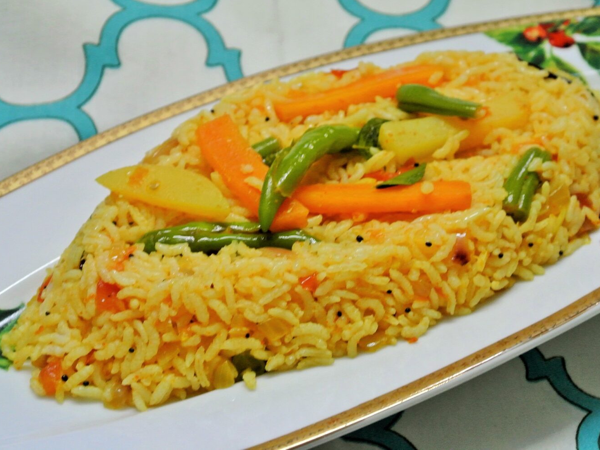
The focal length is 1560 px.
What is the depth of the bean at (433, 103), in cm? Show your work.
Opposite edges: (395, 96), (481, 105)
True span ≈ 3.2 cm
Apparent span = √((481 − 395)² + (105 − 96)²) = 86 px
Depth = focal length × true span / apparent span = 1560 × 3.2 / 86 = 58.0 cm
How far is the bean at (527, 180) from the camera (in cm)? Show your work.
Opposite edges: (538, 147), (510, 215)
True span ≈ 2.6 cm
Apparent span = √((538 − 510)² + (215 − 147)²) = 74 px
Depth = focal length × true span / apparent span = 1560 × 2.6 / 74 = 54.8 cm
